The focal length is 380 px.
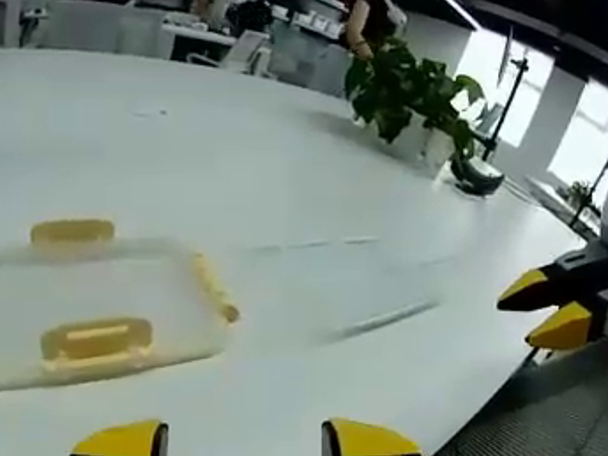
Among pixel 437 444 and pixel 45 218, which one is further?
pixel 45 218

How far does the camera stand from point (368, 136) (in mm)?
993

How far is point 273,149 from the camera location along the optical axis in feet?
1.97

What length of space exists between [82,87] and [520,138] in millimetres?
5979

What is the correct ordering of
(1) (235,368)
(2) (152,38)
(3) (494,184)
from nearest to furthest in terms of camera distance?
(1) (235,368) < (3) (494,184) < (2) (152,38)

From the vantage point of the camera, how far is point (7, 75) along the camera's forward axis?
20.77 inches

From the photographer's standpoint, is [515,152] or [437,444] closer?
[437,444]

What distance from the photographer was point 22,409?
0.427ft

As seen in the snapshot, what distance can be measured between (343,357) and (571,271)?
0.20 meters

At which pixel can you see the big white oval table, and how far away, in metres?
(239, 174), 0.466 metres

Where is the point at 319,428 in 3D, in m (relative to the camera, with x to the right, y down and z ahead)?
(0.011, 0.118, 0.199)

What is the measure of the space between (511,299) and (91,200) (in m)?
0.37

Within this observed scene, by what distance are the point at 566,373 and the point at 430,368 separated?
151mm

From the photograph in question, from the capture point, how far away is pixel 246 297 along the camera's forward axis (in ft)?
0.90

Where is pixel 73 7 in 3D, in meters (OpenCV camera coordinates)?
(-0.822, -0.842, 1.018)

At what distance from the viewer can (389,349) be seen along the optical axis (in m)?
0.29

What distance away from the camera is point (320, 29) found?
5391 mm

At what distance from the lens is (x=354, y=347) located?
273 millimetres
